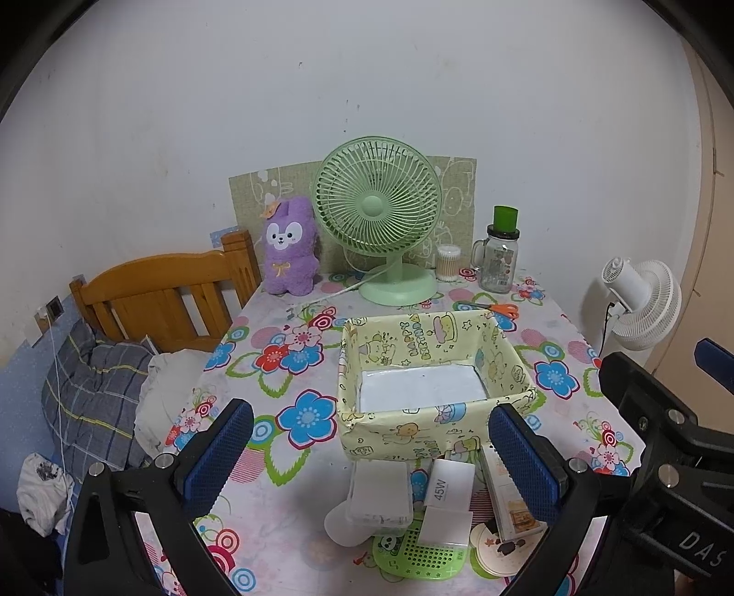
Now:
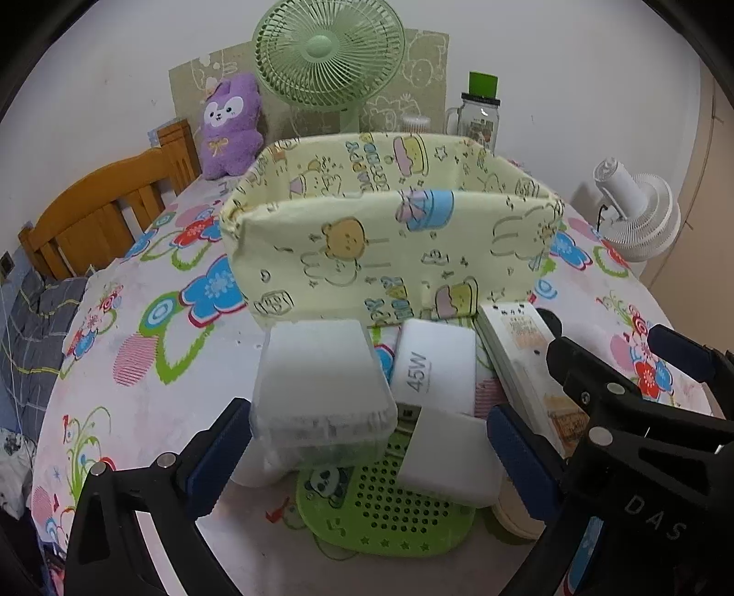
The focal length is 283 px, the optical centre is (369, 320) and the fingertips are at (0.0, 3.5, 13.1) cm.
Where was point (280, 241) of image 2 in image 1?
[373, 429]
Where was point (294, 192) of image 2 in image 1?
[362, 355]
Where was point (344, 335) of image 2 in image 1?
[397, 474]
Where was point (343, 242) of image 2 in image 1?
[406, 431]
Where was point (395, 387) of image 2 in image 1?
[427, 497]
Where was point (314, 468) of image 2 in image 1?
[383, 536]
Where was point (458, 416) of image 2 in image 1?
[458, 512]
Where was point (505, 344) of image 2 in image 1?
[492, 471]
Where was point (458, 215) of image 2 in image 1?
[468, 415]
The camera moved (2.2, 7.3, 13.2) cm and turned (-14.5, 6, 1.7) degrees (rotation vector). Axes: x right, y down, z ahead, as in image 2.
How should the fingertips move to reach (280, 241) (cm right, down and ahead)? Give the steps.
Match in image 1: (373, 429)
Lens distortion: too large to triangulate
Depth ~ 12.6 cm
Right of the camera ~ -4.2 cm
Down from the camera ~ -3.8 cm
From the fingertips = (right, down, depth) - fingertips = (-4.2, -3.8, 12.6) - (0.0, 3.5, 13.1) = (-4.2, -7.3, -0.5) cm
Is that point where the fingertips would close? no
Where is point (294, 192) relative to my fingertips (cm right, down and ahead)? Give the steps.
Match in image 1: (362, 355)
Lens distortion: too large to triangulate
Depth ~ 24.8 cm
Right of the camera ~ -7.3 cm
Down from the camera ~ -12.5 cm
From the fingertips = (right, down, depth) - fingertips = (-7.3, -12.5, 24.8) - (0.0, 3.5, 13.1) = (-7.3, -16.0, 11.7) cm
Is that point where the fingertips would close? no
